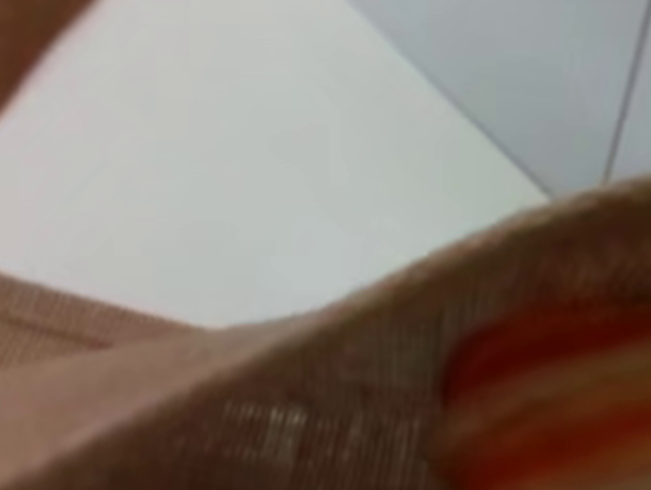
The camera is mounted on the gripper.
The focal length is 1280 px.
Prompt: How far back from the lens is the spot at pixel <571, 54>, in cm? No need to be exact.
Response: about 52 cm

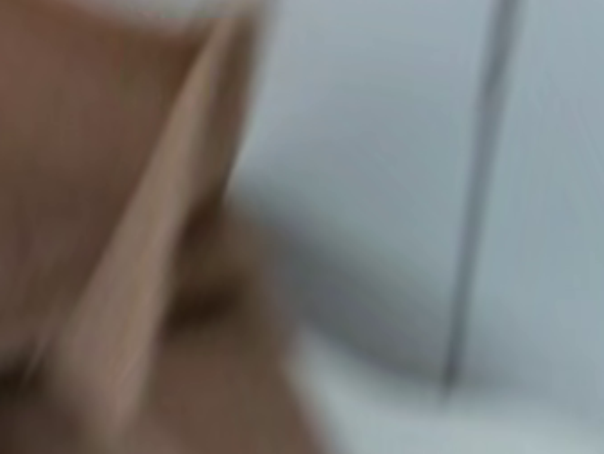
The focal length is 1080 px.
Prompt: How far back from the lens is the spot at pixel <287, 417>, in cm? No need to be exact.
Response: about 40 cm

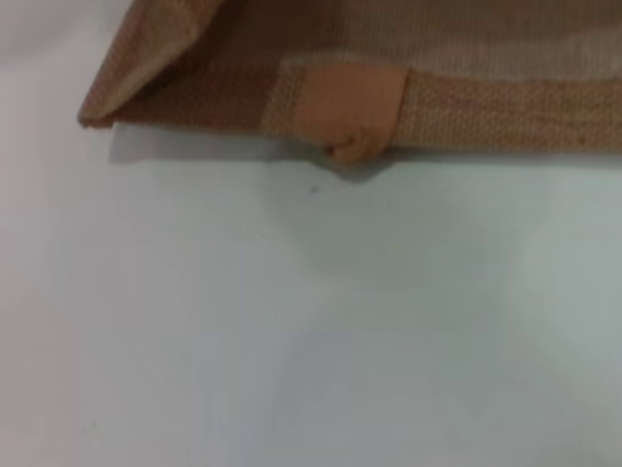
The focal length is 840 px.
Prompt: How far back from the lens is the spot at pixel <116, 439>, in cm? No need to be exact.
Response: about 28 cm

